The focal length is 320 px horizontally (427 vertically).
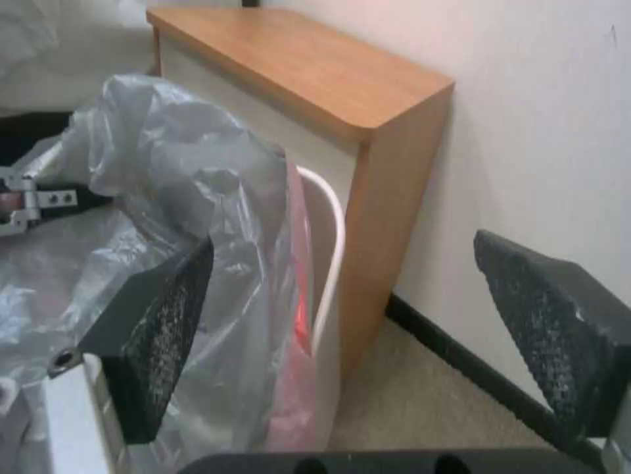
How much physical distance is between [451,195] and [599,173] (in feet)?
0.735

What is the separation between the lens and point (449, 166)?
2.016 ft

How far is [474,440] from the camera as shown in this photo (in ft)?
2.047

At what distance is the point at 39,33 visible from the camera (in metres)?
0.297

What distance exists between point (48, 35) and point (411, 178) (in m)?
0.478

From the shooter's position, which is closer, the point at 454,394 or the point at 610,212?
the point at 610,212

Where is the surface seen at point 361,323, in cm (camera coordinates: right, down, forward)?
(8.9, 12.2, 59.8)

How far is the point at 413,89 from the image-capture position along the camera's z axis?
453mm

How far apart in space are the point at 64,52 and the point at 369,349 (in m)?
0.648

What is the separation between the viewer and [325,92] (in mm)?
367

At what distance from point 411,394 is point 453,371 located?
0.433 ft

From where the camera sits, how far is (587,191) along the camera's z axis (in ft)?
1.643

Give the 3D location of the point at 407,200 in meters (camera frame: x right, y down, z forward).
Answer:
(0.162, -0.048, 0.554)

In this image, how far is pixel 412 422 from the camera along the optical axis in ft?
2.061

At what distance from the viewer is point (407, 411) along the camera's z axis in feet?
2.108

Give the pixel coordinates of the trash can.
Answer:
[326, 264]

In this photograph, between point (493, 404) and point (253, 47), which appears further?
point (493, 404)

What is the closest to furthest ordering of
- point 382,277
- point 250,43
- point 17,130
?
point 17,130
point 250,43
point 382,277
